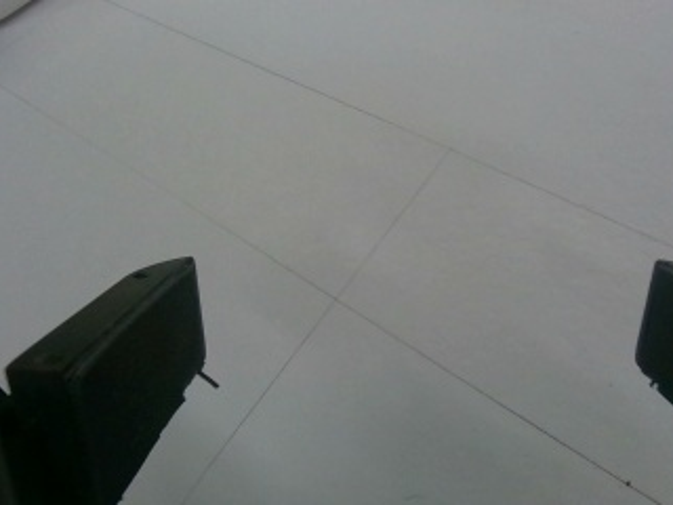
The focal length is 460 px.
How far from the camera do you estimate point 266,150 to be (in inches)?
9.57

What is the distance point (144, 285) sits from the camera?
8.4cm

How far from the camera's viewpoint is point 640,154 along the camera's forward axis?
0.653ft

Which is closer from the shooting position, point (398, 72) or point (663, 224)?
point (663, 224)

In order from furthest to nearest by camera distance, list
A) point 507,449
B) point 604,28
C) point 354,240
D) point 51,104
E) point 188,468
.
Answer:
point 51,104
point 604,28
point 354,240
point 188,468
point 507,449

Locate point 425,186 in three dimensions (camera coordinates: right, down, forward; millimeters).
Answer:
(43, -31, 214)

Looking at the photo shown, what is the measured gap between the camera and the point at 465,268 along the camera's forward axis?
19.1 centimetres

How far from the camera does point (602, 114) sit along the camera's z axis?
0.700 feet

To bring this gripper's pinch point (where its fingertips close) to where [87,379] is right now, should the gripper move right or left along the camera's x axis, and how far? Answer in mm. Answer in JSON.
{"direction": "left", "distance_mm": 51}

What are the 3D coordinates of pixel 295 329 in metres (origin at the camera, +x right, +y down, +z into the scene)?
(-0.017, 0.032, 0.194)

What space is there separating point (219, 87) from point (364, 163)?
107 millimetres

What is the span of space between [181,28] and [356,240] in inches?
7.99

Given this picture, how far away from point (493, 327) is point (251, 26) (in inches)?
9.39

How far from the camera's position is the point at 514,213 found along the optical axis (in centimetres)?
19.8

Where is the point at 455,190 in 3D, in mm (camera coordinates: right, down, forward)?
(56, -29, 210)

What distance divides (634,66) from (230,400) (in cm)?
25.3

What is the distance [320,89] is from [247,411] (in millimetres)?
172

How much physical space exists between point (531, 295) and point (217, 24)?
0.843ft

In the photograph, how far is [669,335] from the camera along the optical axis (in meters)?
0.076

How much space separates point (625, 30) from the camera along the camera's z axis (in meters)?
0.235

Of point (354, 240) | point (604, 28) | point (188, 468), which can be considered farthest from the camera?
point (604, 28)

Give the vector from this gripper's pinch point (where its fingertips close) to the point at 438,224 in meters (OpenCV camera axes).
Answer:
(0.028, -0.019, 0.092)

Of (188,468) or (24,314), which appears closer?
(188,468)

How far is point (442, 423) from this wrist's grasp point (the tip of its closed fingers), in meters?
0.081

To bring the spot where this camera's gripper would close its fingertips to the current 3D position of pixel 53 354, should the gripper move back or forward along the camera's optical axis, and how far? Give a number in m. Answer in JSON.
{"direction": "back", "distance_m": 0.047}

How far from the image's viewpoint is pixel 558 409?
0.159 metres
